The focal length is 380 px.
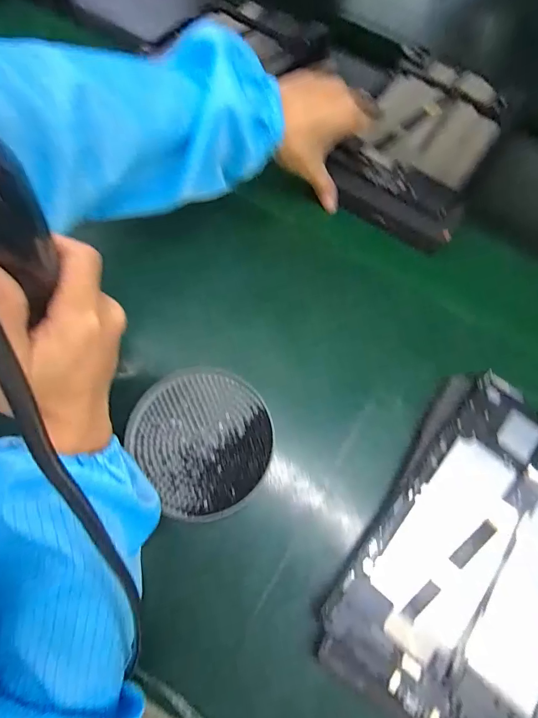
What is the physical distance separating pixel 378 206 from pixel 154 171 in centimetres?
23.6

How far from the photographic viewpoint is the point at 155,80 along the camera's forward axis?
27.0 centimetres

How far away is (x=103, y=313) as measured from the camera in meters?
0.210

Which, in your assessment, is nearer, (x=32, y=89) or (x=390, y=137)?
(x=32, y=89)

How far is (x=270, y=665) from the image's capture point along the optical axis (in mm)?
271

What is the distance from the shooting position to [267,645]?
276 millimetres

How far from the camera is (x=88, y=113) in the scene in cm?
24.8

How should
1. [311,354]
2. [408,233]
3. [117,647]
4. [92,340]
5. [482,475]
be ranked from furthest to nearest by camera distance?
[311,354], [408,233], [482,475], [117,647], [92,340]

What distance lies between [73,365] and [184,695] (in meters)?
0.236

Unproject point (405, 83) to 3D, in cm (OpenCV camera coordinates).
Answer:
(16.7, -33.7, 47.1)

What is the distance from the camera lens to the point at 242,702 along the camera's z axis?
0.262m

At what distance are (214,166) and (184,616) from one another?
34.3cm

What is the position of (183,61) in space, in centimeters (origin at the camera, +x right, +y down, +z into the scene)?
(-6.3, -21.9, 28.2)

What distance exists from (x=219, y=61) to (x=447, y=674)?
1.502 feet

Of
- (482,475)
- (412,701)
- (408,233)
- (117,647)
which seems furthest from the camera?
(408,233)

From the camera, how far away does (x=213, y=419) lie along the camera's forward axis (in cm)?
31.8

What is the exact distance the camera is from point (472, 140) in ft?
1.457

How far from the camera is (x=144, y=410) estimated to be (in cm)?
31.7

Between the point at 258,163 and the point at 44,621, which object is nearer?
the point at 44,621

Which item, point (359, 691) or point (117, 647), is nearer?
point (117, 647)

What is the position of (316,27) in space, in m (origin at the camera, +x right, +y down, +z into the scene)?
(0.059, -0.414, 0.479)

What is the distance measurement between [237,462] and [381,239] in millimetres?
289

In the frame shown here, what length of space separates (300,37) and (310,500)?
0.544m
